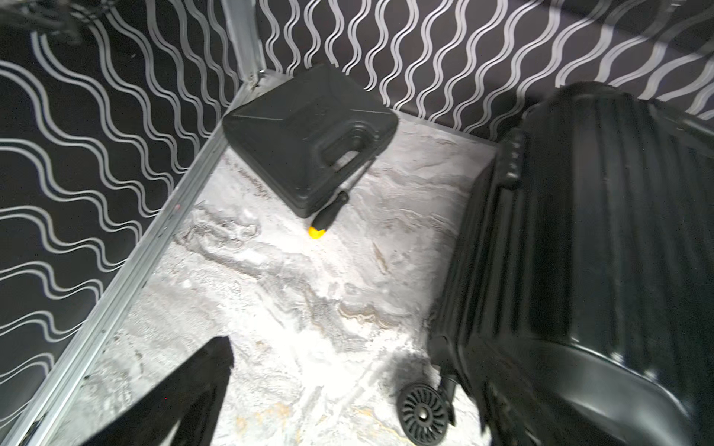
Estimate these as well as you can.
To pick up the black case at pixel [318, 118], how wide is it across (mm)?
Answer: About 229 millimeters
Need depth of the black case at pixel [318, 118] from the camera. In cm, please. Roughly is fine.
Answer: About 40 centimeters
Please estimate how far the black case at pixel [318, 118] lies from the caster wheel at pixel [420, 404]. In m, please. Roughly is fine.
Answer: About 0.39 meters
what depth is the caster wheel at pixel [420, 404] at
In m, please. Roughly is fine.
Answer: About 0.29 meters
